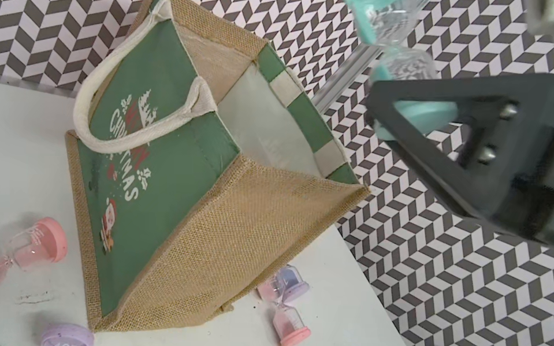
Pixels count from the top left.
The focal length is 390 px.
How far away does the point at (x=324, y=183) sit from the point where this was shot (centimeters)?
35.0 cm
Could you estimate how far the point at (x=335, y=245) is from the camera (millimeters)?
799 mm
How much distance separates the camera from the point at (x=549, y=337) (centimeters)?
70.8 cm
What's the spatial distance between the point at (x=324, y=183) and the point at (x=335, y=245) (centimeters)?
46.9 cm
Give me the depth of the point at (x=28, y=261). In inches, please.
13.4 in
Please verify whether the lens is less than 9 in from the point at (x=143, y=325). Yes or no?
No
